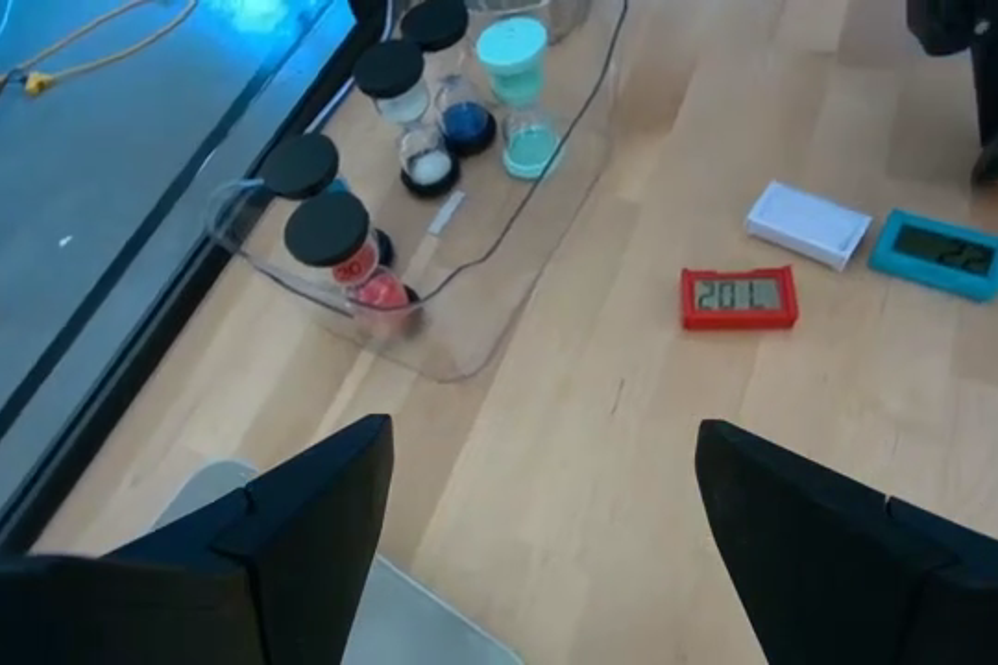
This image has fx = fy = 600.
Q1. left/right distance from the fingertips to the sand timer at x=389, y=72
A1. 7.1 cm to the left.

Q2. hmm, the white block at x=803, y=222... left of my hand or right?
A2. Right.

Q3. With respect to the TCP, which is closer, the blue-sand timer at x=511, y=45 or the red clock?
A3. The red clock.

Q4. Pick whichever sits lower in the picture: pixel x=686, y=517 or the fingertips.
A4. Pixel x=686, y=517.

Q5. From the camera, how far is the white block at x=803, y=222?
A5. 35.9 cm.

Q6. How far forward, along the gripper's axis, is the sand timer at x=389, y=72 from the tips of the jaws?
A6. 30.7 cm.

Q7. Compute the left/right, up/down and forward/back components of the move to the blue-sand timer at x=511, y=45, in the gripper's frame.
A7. 0.4 cm to the right, 9.9 cm up and 30.3 cm forward.

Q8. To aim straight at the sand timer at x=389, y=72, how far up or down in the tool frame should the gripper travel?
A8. 8.4 cm up.

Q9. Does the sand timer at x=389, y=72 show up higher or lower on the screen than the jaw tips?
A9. Higher.

